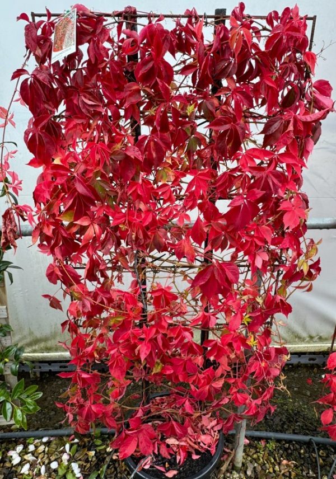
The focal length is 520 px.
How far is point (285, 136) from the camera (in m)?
1.504
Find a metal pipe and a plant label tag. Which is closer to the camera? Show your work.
Metal pipe: at (157, 15), depth ≈ 162.7 cm
Plant label tag: at (64, 36), depth ≈ 146.6 cm
Comparison: 146.6 < 162.7
Answer: plant label tag
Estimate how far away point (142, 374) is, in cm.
193.9
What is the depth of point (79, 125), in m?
1.589
